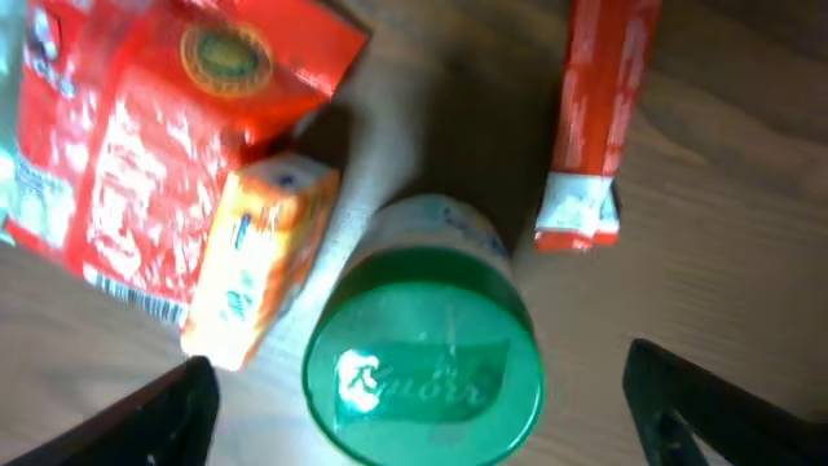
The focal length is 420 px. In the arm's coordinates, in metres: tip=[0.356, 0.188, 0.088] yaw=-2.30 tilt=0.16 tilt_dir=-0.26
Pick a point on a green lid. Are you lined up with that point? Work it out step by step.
Green lid: at (423, 381)
Going straight down, the gripper lands at: (411, 370)
Gap right in the image ≈ 0.003 m
Gap up in the image ≈ -0.002 m
Image right, in the arm's axes = (cos(yaw), sin(yaw)) = (cos(-2.30), sin(-2.30)) = (-0.666, -0.746)
Image up, in the arm's axes = (-sin(yaw), cos(yaw)) = (0.746, -0.666)
Move = gap right · image right + gap up · image up = 0.003 · (-0.666, -0.746) + (-0.002) · (0.746, -0.666) = (-0.003, -0.001) m
Target = tip + move = (0.356, 0.188) + (-0.003, -0.001) = (0.353, 0.187) m
Distance to move = √((-0.003)² + (-0.001)²) = 0.003 m
Lined up (within 0.02 m)? 0.003 < 0.02, so yes
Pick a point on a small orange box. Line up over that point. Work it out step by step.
Small orange box: at (259, 259)
Going straight down, the gripper lands at: (411, 370)
Gap right in the image ≈ -0.053 m
Gap up in the image ≈ 0.011 m
Image right, in the arm's axes = (cos(yaw), sin(yaw)) = (cos(-2.30), sin(-2.30)) = (-0.666, -0.746)
Image up, in the arm's axes = (-sin(yaw), cos(yaw)) = (0.746, -0.666)
Move = gap right · image right + gap up · image up = -0.053 · (-0.666, -0.746) + 0.011 · (0.746, -0.666) = (0.044, 0.032) m
Target = tip + move = (0.356, 0.188) + (0.044, 0.032) = (0.400, 0.220) m
Distance to move = √(0.044² + 0.032²) = 0.054 m
Lined up before the move (within 0.02 m)? 0.054 ≥ 0.02, so no
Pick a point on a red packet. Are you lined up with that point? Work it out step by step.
Red packet: at (154, 143)
Going straight down, the gripper lands at: (411, 370)
Gap right in the image ≈ -0.094 m
Gap up in the image ≈ 0.048 m
Image right, in the arm's axes = (cos(yaw), sin(yaw)) = (cos(-2.30), sin(-2.30)) = (-0.666, -0.746)
Image up, in the arm's axes = (-sin(yaw), cos(yaw)) = (0.746, -0.666)
Move = gap right · image right + gap up · image up = -0.094 · (-0.666, -0.746) + 0.048 · (0.746, -0.666) = (0.098, 0.038) m
Target = tip + move = (0.356, 0.188) + (0.098, 0.038) = (0.454, 0.226) m
Distance to move = √(0.098² + 0.038²) = 0.105 m
Lined up (within 0.02 m)? 0.105 ≥ 0.02, so no
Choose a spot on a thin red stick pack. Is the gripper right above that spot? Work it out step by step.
Thin red stick pack: at (595, 117)
Going straight down, the gripper lands at: (411, 370)
Gap right in the image ≈ 0.061 m
Gap up in the image ≈ 0.057 m
Image right, in the arm's axes = (cos(yaw), sin(yaw)) = (cos(-2.30), sin(-2.30)) = (-0.666, -0.746)
Image up, in the arm's axes = (-sin(yaw), cos(yaw)) = (0.746, -0.666)
Move = gap right · image right + gap up · image up = 0.061 · (-0.666, -0.746) + 0.057 · (0.746, -0.666) = (0.002, -0.083) m
Target = tip + move = (0.356, 0.188) + (0.002, -0.083) = (0.358, 0.105) m
Distance to move = √(0.002² + (-0.083)²) = 0.083 m
Lined up (within 0.02 m)? 0.083 ≥ 0.02, so no
